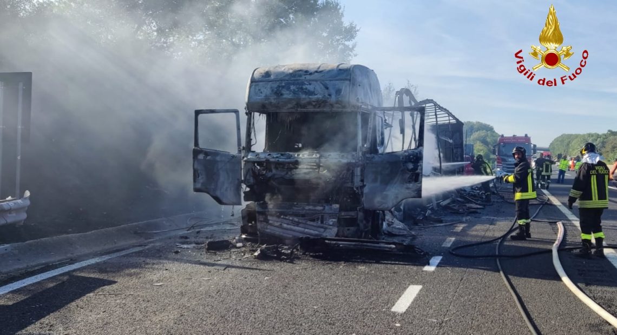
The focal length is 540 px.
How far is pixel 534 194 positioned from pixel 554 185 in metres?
20.5

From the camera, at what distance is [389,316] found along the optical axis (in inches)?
186

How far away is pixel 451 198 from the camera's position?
1614cm

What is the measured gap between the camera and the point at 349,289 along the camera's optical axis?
5.71 m

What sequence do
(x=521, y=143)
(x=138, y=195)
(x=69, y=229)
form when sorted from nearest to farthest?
(x=69, y=229) → (x=138, y=195) → (x=521, y=143)

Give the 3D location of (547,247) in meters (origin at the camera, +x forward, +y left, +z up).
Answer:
(8.58, -3.84, -1.28)

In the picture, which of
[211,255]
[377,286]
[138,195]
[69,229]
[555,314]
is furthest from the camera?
[138,195]

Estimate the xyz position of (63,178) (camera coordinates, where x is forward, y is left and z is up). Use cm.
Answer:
(1362, 624, -27)

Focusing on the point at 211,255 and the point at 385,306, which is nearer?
the point at 385,306

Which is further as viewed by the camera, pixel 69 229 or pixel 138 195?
pixel 138 195

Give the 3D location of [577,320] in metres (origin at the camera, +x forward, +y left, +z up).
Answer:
(4.58, -2.30, -1.31)

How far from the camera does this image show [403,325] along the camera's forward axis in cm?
446

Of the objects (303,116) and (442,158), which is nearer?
(303,116)

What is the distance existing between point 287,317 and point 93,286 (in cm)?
245

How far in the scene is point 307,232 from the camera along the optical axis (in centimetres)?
797

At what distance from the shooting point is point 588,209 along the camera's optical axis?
305 inches

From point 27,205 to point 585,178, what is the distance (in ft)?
26.7

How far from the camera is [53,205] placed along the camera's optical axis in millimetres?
11805

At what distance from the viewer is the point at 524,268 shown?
6.82 m

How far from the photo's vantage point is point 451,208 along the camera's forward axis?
14688 mm

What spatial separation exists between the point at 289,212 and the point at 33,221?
5611 millimetres

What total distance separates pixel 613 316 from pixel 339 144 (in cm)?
460

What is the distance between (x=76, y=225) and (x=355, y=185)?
6069mm
